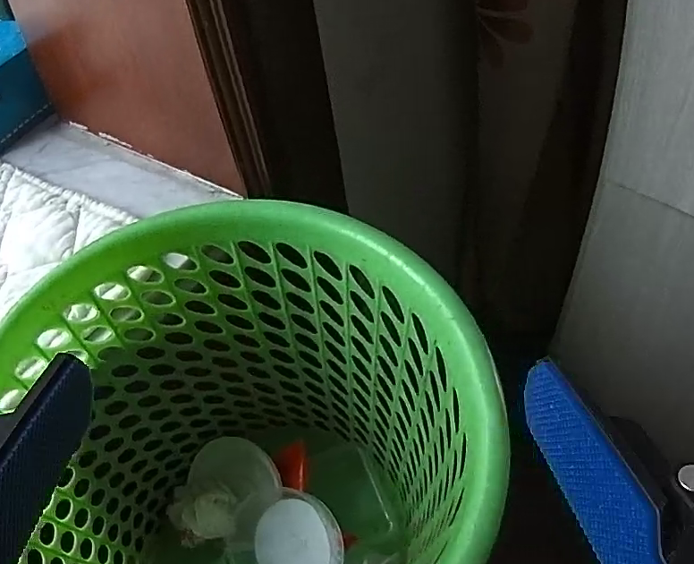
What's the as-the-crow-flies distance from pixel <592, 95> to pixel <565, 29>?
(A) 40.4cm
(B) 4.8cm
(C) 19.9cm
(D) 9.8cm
D
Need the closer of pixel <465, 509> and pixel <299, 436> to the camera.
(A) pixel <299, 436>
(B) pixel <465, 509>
B
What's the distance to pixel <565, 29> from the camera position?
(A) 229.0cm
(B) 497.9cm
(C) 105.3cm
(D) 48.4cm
D
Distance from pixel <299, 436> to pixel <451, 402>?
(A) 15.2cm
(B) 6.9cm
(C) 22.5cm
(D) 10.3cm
C
